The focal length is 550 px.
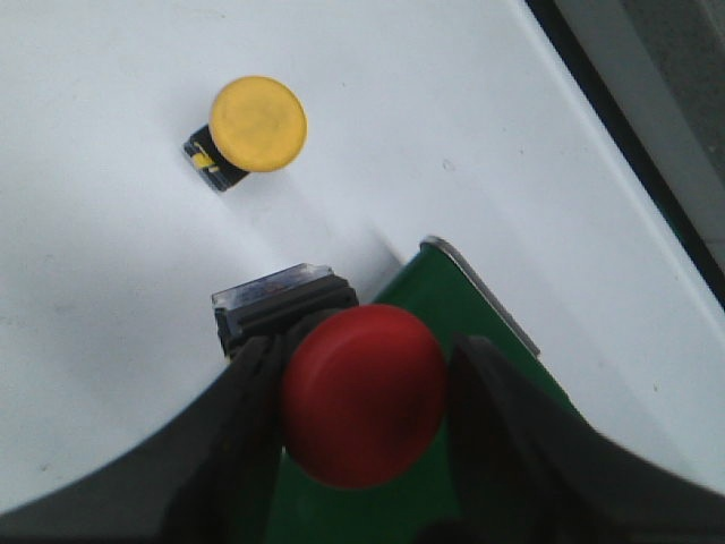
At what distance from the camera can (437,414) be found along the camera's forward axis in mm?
118

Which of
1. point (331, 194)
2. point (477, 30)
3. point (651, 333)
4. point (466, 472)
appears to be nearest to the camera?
point (466, 472)

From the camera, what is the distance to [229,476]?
80 millimetres

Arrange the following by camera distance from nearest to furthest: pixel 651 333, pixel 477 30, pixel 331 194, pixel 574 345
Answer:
pixel 331 194
pixel 477 30
pixel 574 345
pixel 651 333

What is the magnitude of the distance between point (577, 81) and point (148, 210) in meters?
0.288

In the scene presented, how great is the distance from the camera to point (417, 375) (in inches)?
4.51

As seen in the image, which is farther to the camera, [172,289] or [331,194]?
[331,194]

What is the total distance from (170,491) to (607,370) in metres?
0.382

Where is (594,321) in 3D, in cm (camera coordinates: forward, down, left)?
(38.5, 5.1, -15.9)

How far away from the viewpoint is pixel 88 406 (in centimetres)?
26.0

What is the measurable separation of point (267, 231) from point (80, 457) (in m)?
0.137

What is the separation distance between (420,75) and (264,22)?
0.313 feet

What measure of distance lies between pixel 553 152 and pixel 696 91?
0.086 m

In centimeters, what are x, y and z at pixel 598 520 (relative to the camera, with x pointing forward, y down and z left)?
(6.1, 3.0, -2.6)

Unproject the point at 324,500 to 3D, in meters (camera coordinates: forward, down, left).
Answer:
(0.233, 0.105, 0.016)

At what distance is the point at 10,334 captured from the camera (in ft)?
0.811

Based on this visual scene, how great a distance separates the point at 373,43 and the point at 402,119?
0.150 ft

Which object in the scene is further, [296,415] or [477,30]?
[477,30]

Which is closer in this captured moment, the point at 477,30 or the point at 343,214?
the point at 343,214

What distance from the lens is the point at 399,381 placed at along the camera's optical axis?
0.370 ft

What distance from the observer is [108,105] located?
26.4 cm

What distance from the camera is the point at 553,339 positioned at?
371 millimetres

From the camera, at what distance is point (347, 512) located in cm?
23.7
